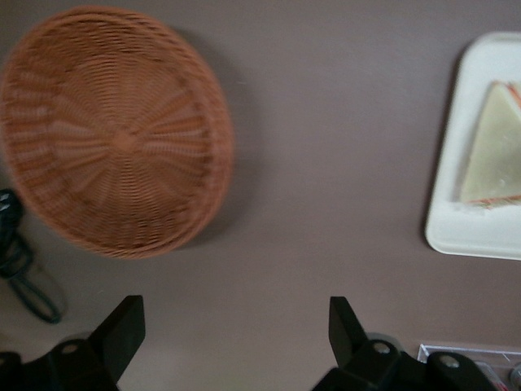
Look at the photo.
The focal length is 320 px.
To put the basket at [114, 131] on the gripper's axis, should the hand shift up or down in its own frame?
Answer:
Up
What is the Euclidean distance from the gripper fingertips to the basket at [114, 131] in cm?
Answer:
Approximately 33.7 cm
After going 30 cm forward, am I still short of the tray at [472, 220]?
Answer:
No
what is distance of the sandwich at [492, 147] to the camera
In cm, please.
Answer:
Approximately 38.4 cm
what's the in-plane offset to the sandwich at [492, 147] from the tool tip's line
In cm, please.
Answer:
Right: 29.6 cm, then up: 7.9 cm
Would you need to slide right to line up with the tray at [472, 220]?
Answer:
Yes
